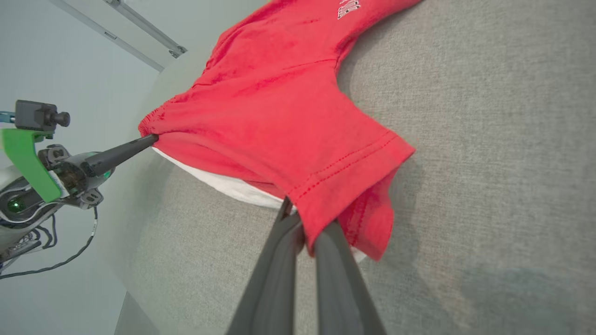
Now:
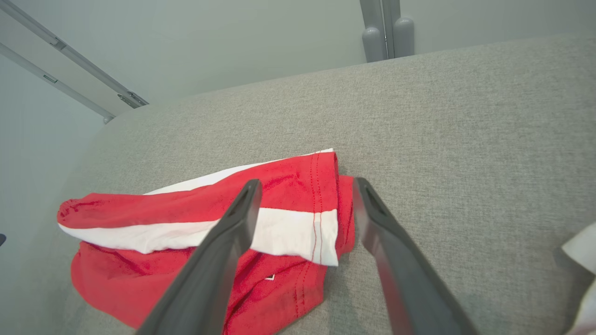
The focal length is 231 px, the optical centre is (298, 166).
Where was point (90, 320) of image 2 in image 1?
[170, 210]
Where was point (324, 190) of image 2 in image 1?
moved
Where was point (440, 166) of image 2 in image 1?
[535, 16]
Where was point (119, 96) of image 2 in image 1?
[170, 52]
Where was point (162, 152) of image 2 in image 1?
hidden
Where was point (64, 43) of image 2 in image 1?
[119, 1]
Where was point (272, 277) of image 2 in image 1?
moved
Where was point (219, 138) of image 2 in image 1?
hidden
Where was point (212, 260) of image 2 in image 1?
on the gripper
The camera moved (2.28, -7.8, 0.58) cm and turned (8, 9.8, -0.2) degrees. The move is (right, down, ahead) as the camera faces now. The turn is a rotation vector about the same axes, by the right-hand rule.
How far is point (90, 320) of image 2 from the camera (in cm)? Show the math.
Same point in image 1: (170, 210)
Lens distortion: too large to triangulate
Estimated depth ≈ 23.8 cm
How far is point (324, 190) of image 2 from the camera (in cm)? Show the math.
Same point in image 1: it moved, so can't triangulate
Estimated depth ≈ 17.1 cm
